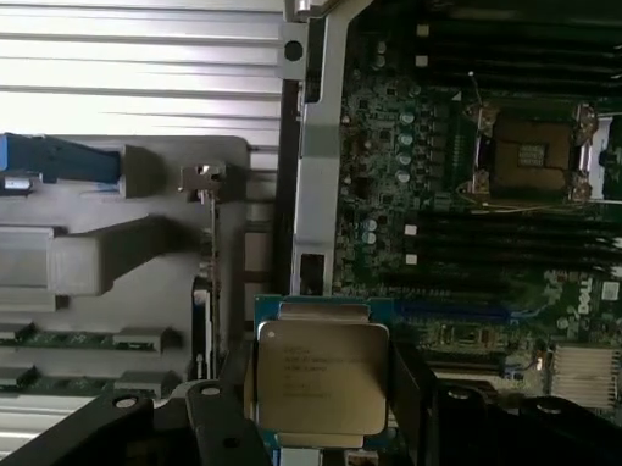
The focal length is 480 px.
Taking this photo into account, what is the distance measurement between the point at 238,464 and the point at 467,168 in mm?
312

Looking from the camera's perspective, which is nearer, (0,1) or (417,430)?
(417,430)

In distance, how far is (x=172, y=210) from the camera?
0.359 meters

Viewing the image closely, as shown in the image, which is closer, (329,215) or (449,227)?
(329,215)

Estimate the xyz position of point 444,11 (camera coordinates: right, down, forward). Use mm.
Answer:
(92, -153, 331)

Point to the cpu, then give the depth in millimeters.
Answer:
[323,377], 147 millimeters

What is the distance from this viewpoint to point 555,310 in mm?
366

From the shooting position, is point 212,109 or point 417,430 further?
point 212,109

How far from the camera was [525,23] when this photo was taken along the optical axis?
0.341 m

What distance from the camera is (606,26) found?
341 millimetres

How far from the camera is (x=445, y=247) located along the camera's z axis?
0.356 metres

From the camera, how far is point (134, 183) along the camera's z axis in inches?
13.23

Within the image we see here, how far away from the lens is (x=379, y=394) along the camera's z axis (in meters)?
0.148

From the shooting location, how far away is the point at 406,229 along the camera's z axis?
0.340 metres

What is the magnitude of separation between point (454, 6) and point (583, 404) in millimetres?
302

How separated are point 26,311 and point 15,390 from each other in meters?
0.059

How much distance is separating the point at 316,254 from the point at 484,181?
198 mm

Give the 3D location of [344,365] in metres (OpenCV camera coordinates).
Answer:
(0.010, 0.040, 0.147)
